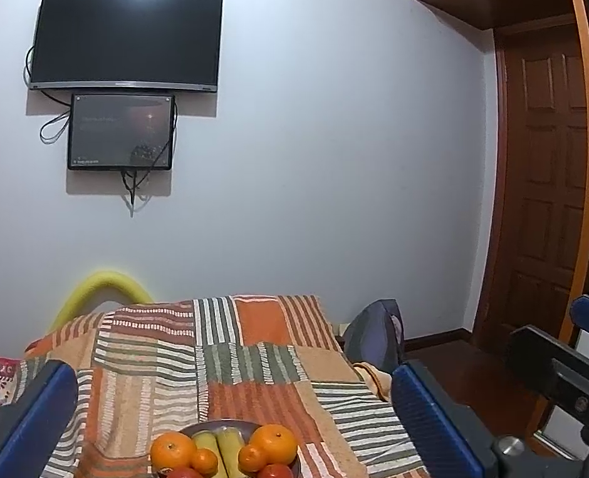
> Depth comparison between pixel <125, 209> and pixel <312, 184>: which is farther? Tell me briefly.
The farther one is pixel <312, 184>.
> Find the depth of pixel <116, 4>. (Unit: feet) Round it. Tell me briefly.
4 feet from the camera.
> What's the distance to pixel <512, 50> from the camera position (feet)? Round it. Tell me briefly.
The depth is 6 feet.
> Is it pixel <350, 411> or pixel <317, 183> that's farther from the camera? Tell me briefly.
That's pixel <317, 183>.
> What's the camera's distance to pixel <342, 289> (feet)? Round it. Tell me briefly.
6 feet from the camera.
